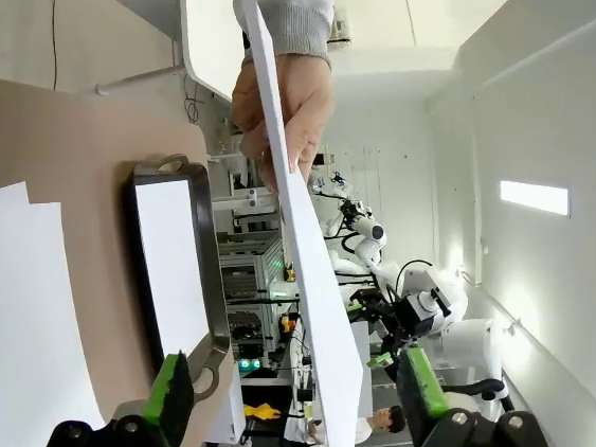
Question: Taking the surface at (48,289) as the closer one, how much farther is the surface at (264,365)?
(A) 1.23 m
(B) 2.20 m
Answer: (B) 2.20 m

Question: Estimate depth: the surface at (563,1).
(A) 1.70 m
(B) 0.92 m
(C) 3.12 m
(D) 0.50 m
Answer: (A) 1.70 m

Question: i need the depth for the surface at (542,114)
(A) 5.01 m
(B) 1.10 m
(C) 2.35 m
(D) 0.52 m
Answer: (C) 2.35 m

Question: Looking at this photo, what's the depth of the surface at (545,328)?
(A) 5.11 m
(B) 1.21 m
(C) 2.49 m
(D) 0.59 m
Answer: (C) 2.49 m

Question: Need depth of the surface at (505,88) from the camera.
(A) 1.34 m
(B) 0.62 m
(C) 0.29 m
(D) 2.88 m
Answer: (D) 2.88 m

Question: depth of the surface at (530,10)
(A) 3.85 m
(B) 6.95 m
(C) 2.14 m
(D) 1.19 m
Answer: (C) 2.14 m

